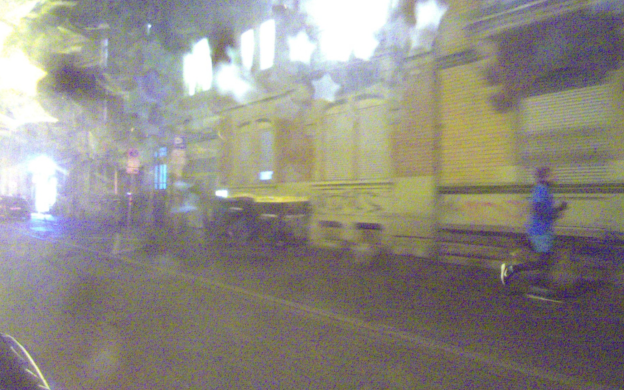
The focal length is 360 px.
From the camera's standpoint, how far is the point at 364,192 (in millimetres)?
8673

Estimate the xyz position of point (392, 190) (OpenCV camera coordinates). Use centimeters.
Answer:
(187, -10, 818)

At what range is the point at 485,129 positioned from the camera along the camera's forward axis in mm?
6870

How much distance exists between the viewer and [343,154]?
30.5 feet

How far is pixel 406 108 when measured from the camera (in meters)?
7.99

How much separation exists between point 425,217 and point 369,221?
1.37m

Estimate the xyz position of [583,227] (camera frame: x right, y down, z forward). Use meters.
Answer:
(4.49, 0.52, 5.85)

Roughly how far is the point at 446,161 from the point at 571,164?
83.8 inches

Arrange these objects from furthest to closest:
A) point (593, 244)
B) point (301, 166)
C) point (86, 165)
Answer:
point (86, 165), point (301, 166), point (593, 244)

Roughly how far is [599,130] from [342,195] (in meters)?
5.29

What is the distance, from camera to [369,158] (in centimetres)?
886

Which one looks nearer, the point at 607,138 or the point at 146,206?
the point at 607,138

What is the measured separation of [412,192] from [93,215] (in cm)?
2087

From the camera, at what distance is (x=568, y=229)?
593cm

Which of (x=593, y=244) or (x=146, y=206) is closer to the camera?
(x=593, y=244)

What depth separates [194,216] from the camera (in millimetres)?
14691

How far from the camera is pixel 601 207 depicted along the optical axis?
225 inches

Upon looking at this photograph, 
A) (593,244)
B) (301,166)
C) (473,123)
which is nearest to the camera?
(593,244)

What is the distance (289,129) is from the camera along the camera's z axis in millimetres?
10668

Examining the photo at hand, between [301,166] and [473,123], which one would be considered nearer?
[473,123]

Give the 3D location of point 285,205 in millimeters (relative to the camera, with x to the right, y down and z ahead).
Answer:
(-659, 238, 8974)

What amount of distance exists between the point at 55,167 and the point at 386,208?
28421 millimetres

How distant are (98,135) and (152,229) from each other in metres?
9.94
